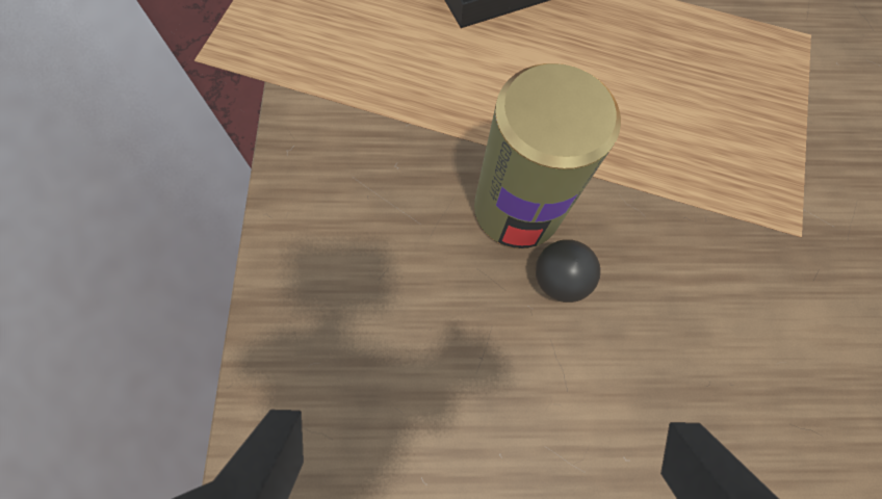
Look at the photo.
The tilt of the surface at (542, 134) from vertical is 90°.
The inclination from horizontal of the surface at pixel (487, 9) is 90°.
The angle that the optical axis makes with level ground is 69°.
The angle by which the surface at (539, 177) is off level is 90°.
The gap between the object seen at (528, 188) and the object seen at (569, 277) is 0.3 in.
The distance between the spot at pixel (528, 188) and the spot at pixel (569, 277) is 2.8 in.
